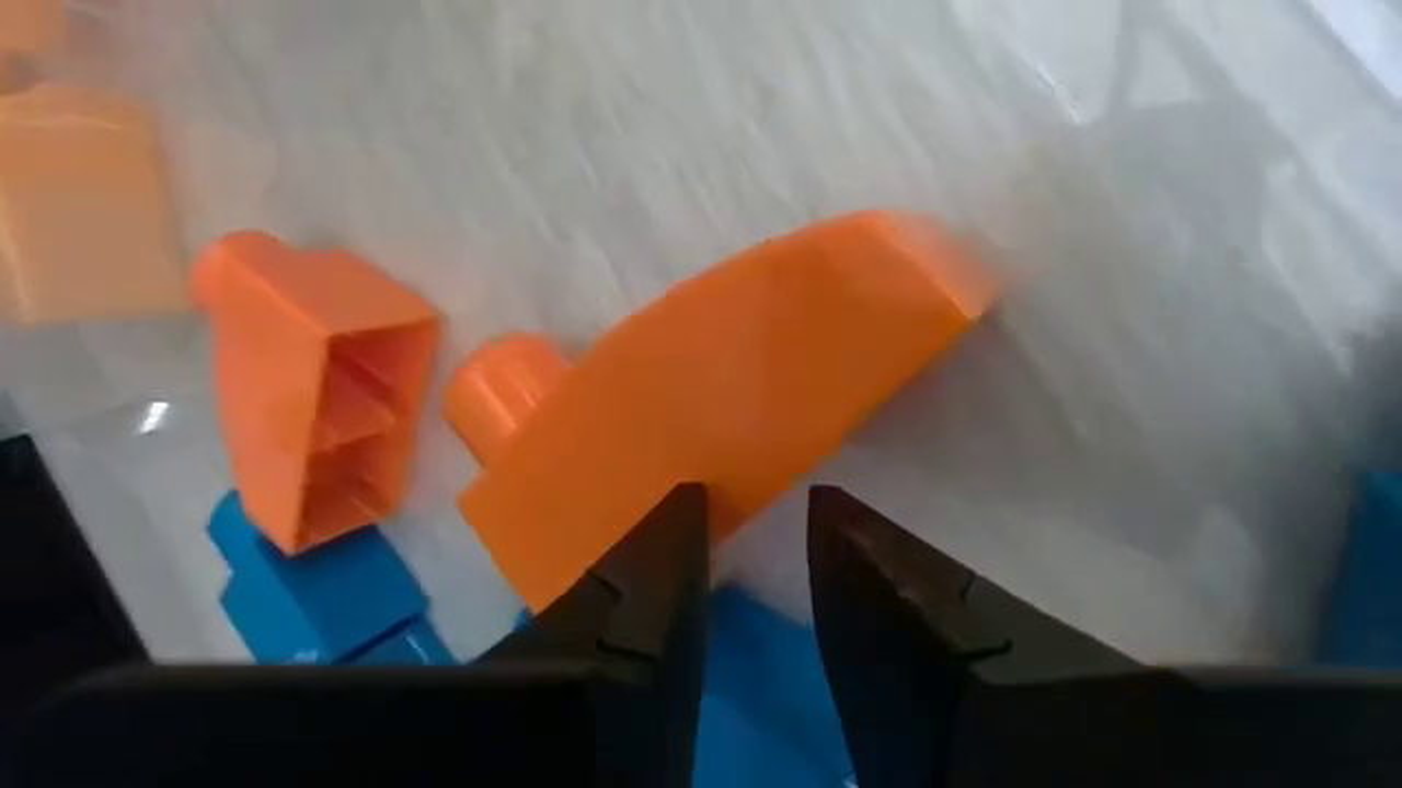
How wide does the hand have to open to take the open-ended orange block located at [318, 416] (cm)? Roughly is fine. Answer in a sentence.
Measured across, the open-ended orange block located at [318, 416] comes to 6 centimetres.

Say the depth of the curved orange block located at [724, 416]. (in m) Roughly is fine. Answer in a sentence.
The distance between the lens and the curved orange block located at [724, 416] is 0.10 metres.

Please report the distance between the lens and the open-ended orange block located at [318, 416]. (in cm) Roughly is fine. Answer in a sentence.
The open-ended orange block located at [318, 416] is at a depth of 17 centimetres.

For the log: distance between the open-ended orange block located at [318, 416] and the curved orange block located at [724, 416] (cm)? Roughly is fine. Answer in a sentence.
The distance of the open-ended orange block located at [318, 416] from the curved orange block located at [724, 416] is about 12 centimetres.

